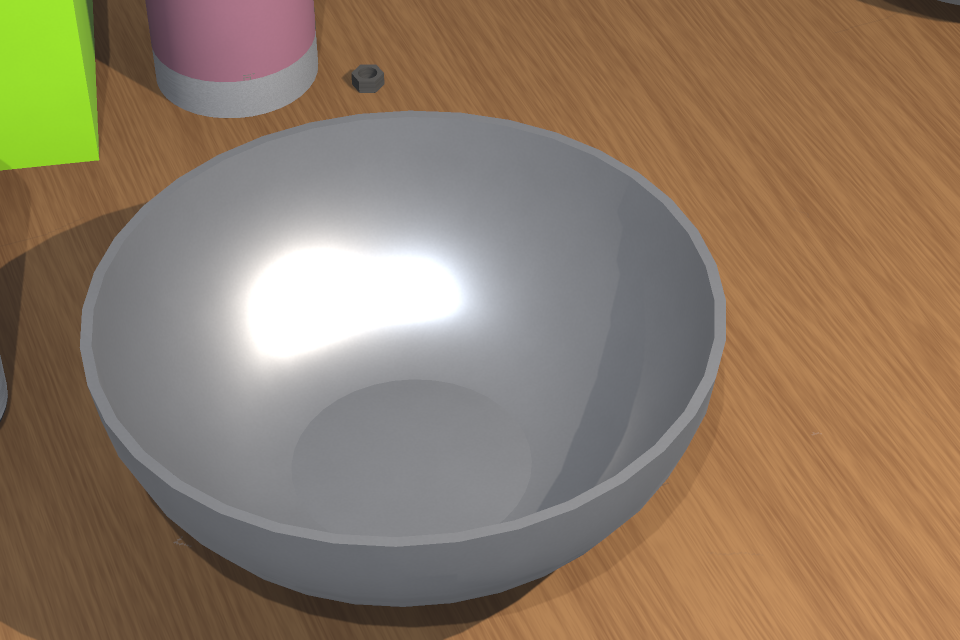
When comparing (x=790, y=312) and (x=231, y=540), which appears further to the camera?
(x=790, y=312)

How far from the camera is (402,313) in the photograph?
648 mm

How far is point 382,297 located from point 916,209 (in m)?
0.177

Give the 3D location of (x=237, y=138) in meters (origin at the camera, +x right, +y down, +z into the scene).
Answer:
(-0.081, -0.060, 0.731)

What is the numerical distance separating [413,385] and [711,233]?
0.383 feet

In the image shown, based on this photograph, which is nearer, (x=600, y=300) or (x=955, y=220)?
(x=600, y=300)

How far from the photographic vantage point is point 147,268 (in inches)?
23.93

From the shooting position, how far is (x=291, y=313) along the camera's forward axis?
641mm

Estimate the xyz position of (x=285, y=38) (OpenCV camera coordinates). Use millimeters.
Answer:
(-64, -93, 727)

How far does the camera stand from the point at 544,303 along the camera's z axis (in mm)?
640

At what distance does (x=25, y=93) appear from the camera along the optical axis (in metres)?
0.702

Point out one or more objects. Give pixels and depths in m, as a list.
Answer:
- nut (367,78): 0.754 m

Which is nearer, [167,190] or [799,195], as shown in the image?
[167,190]

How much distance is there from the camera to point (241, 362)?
0.629 meters

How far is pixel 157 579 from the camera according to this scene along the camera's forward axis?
0.589 meters

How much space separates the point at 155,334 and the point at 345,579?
0.116 metres

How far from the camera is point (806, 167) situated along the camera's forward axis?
71.6 centimetres

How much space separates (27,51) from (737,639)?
0.293 meters
